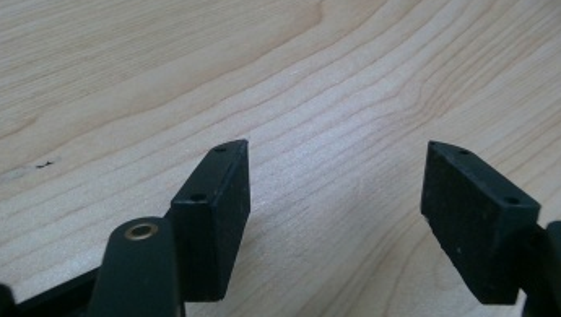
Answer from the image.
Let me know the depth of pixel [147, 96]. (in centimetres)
14.1
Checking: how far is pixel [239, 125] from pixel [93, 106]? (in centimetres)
5.6
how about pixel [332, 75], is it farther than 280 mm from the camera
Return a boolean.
false
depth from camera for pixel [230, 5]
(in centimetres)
17.0
